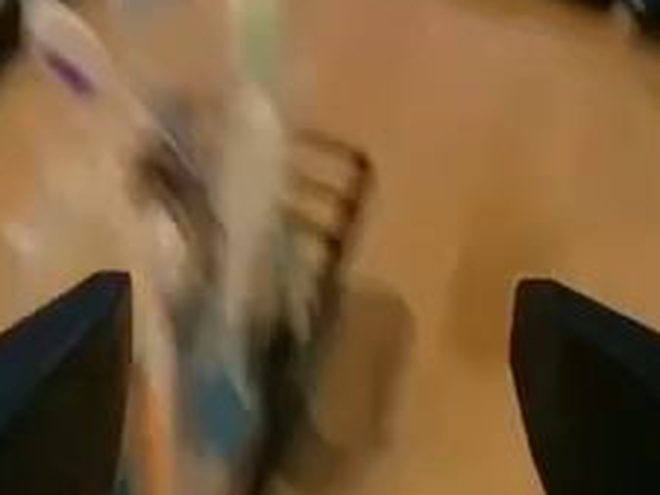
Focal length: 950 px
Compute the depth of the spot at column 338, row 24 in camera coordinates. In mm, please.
546mm
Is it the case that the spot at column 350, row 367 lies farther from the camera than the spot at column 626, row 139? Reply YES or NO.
NO
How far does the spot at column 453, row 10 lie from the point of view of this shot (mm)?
582mm
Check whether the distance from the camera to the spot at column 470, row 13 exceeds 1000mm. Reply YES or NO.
NO
